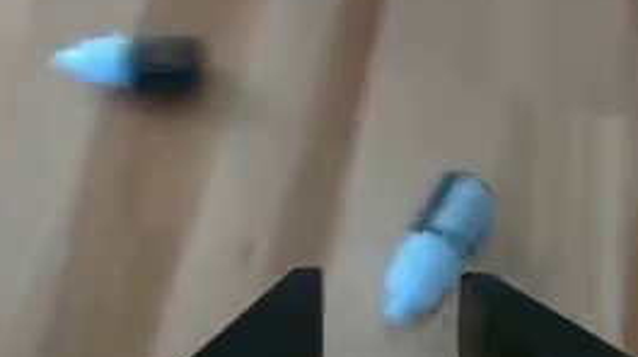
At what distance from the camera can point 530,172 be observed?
25.2cm

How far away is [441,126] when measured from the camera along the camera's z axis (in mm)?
262

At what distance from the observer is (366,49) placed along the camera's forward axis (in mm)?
278

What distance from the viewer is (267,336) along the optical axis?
0.082m

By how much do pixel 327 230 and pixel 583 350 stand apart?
16.6 centimetres

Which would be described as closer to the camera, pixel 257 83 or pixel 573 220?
pixel 573 220

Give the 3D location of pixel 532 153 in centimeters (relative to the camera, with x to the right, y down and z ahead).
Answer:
(7.0, -0.8, 25.6)

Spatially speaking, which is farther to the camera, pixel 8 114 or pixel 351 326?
pixel 8 114

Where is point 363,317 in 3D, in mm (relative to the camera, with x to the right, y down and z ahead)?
(13, 41, 230)

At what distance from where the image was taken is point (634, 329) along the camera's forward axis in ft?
0.741

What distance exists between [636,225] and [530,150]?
0.133 feet

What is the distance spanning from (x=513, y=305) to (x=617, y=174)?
17.5 cm

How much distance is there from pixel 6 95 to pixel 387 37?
135mm

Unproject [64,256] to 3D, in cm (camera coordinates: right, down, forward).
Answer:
(-7.9, 2.4, 24.3)

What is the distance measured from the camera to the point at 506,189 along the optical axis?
250 millimetres

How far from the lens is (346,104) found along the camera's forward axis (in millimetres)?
267

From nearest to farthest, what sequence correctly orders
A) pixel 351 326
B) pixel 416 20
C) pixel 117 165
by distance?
pixel 351 326
pixel 117 165
pixel 416 20

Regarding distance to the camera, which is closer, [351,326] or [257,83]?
[351,326]

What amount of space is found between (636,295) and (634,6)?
0.114 metres

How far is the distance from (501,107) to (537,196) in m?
0.035

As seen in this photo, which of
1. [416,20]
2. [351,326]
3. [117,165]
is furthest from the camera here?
[416,20]

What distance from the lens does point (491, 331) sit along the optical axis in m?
0.090

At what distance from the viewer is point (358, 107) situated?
0.267 metres
